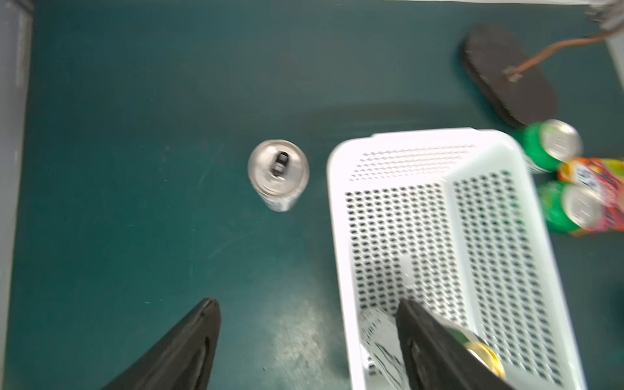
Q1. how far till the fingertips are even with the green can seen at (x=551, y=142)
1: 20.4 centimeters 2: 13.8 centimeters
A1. 1

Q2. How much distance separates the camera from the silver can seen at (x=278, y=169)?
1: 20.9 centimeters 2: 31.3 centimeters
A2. 1

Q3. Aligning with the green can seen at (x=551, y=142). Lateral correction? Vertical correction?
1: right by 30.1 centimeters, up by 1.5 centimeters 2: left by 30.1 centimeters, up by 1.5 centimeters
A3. 1

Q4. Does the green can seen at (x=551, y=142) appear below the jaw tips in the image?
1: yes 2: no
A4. 2

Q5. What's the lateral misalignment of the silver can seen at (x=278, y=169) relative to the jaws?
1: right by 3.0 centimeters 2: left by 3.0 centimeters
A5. 2

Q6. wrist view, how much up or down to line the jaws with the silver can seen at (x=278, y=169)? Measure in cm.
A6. Up by 1.0 centimeters.

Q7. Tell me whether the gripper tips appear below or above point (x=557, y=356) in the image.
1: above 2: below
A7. 1

